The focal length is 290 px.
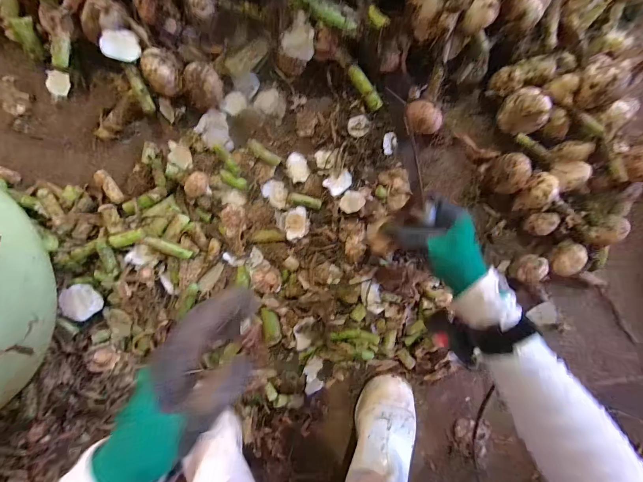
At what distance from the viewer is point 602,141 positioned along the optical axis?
42.9 centimetres

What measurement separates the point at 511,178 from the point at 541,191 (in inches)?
1.68

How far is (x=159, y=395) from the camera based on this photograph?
0.208 metres

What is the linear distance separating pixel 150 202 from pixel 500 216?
1.790 ft

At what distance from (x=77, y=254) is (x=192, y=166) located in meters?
0.195

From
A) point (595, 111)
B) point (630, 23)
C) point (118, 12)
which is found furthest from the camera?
point (630, 23)

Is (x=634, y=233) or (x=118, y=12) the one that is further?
(x=634, y=233)

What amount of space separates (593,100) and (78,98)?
73.2 cm

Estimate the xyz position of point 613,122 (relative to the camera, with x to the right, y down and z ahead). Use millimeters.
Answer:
(421, -171, 416)

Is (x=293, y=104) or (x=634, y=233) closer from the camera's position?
(x=293, y=104)

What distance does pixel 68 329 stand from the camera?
1.356 ft

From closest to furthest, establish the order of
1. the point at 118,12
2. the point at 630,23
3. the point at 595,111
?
the point at 118,12 < the point at 595,111 < the point at 630,23

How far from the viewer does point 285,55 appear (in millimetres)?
399

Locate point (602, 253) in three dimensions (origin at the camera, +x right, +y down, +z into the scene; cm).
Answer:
(46.4, 2.1, 47.7)

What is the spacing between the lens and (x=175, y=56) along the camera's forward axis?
0.383m

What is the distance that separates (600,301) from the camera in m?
0.496

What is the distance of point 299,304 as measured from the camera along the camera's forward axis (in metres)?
0.424

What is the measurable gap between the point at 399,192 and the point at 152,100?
1.242 ft

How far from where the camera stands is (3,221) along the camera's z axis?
1.064 ft

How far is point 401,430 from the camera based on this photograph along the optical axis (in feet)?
1.468

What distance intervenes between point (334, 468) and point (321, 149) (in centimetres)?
51.7

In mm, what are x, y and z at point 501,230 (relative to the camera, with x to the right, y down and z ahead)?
(303, -18, 484)
